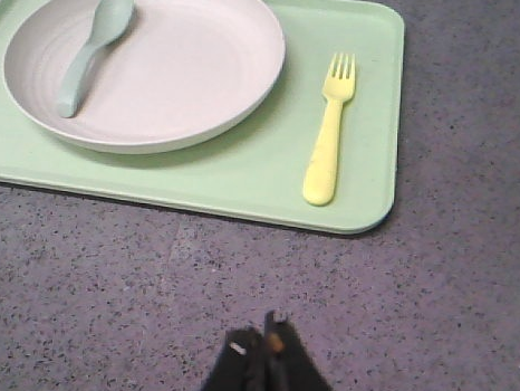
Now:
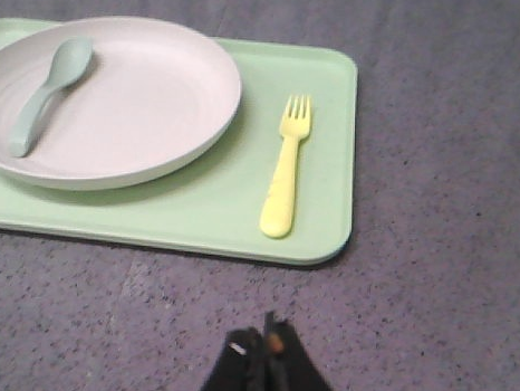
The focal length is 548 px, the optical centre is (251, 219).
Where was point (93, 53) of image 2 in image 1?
[134, 7]
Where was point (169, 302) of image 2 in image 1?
[215, 266]
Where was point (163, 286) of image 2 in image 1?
[209, 250]
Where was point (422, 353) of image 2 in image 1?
[459, 324]
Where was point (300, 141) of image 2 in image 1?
[344, 103]
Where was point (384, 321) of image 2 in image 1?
[423, 291]
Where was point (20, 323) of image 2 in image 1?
[78, 282]
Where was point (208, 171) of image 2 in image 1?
[251, 134]
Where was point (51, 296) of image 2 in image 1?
[105, 257]
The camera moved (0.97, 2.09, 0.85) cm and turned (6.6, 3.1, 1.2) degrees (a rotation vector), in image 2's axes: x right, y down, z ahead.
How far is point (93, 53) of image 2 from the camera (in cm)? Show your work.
Match in image 1: (134, 7)
Lens distortion: small
Corrected for the turn = (134, 7) rotated by (-6.6, -3.1, -1.2) degrees = (104, 77)
Shift in y = 77 - 53 = 24 px
Pixels from centre = 77 - 219 = -142 px
Depth = (focal length × move down - pixels from centre × move ahead) / shift = (548 × 2.09 - (-142) × 0.85) / 24 = (1145.32 - (-120.7)) / 24 = 1266.02 / 24 = 52.8 cm
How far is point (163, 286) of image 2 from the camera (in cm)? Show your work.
Match in image 1: (209, 250)
Lens distortion: small
Corrected for the turn = (209, 250) rotated by (-6.6, -3.1, -1.2) degrees = (180, 316)
Shift in y = 316 - 286 = 30 px
Pixels from centre = 316 - 219 = 97 px
Depth = (focal length × move down - pixels from centre × move ahead) / shift = (548 × 2.09 - 97 × 0.85) / 30 = (1145.32 - 82.45) / 30 = 1062.87 / 30 = 35.4 cm
